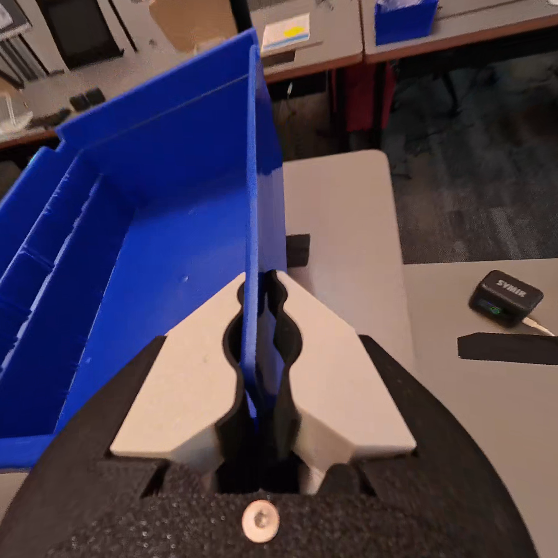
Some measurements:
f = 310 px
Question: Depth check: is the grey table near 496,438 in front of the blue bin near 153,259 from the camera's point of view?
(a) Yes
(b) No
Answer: b

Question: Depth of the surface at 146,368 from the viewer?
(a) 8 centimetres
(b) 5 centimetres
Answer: a

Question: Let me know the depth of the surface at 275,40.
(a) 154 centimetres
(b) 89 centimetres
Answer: a

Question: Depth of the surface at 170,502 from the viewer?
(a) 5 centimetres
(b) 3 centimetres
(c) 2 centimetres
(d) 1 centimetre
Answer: a

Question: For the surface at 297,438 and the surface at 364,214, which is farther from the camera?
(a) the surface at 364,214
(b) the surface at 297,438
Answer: a

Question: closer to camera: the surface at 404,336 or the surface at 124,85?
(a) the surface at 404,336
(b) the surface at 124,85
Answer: a

